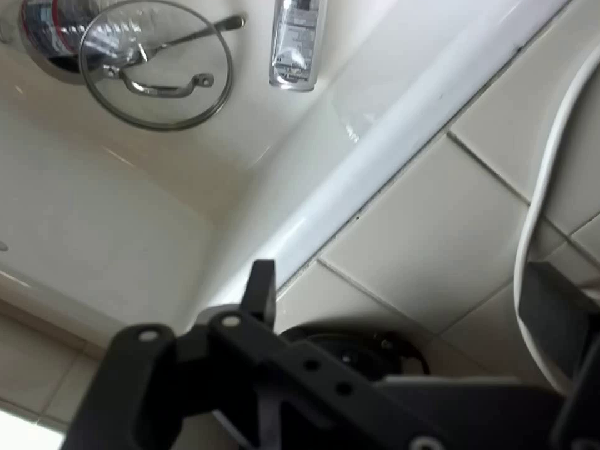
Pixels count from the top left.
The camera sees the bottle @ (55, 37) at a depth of 20.8 inches.
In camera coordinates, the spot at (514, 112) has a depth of 13.2 inches.
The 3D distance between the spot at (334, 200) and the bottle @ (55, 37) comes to 15.3 inches.
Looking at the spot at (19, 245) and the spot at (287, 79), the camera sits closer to the spot at (19, 245).
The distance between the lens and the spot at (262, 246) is 16.5 inches.
